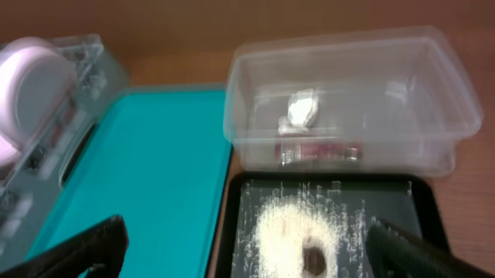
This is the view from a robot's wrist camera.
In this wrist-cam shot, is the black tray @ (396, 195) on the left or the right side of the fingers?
Going by the photo, right.
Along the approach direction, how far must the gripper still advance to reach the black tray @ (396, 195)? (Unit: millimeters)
218 mm or so.
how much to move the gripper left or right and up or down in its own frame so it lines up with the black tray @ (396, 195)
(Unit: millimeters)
You'd move 213 mm right and 151 mm down.
